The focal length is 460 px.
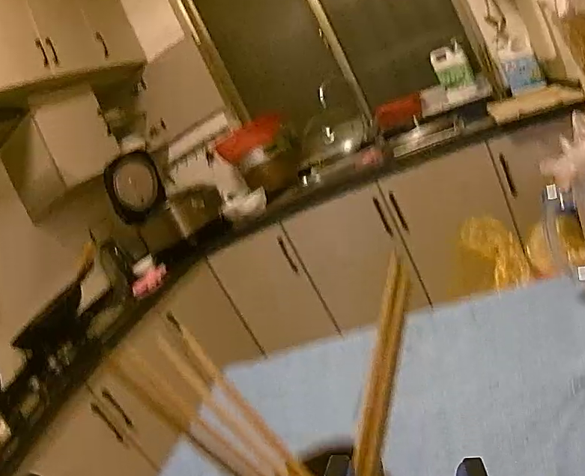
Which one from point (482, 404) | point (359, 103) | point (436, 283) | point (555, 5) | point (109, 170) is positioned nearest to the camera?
point (482, 404)

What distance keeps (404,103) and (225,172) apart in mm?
867

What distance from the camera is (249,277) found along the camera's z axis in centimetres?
172.0

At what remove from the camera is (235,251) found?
1694mm

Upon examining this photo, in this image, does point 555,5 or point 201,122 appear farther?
point 201,122

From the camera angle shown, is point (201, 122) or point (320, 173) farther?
point (201, 122)

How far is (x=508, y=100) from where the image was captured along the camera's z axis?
145.0cm

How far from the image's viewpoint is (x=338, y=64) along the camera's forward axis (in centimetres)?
192.6

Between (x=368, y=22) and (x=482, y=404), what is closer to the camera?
(x=482, y=404)

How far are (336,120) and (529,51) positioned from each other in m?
0.876

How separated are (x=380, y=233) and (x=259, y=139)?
687 millimetres

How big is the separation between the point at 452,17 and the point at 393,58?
1.020 ft

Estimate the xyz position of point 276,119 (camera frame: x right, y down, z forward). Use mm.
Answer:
(-84, -495, 1884)

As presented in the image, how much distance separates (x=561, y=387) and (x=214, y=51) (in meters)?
2.110

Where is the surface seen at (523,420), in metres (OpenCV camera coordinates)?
(0.190, 0.147, 0.323)

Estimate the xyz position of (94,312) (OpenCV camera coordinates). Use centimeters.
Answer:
(-80.7, 25.0, 171.5)

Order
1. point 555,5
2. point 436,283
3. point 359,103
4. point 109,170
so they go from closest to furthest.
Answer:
point 555,5
point 436,283
point 109,170
point 359,103

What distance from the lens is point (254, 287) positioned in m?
1.729

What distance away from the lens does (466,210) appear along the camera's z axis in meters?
1.369

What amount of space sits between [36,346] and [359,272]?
112.3 cm

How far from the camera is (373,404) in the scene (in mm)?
215

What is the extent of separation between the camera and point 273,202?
1.738m

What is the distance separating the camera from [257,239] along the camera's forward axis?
5.410ft
